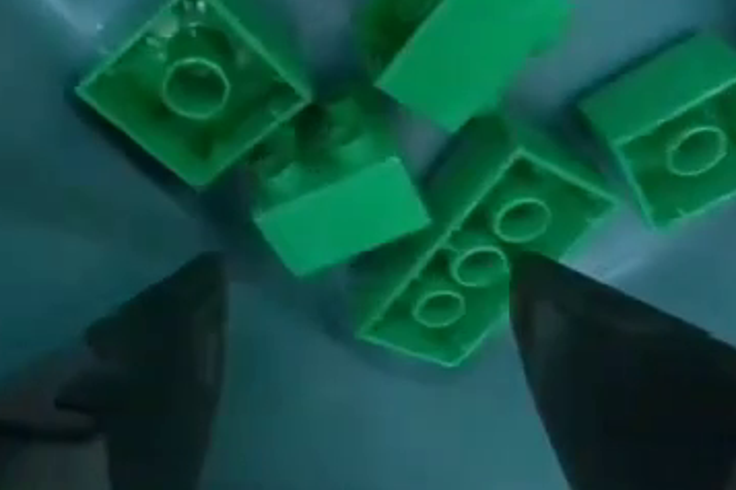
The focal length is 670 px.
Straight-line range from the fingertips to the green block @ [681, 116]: 9.7 centimetres.
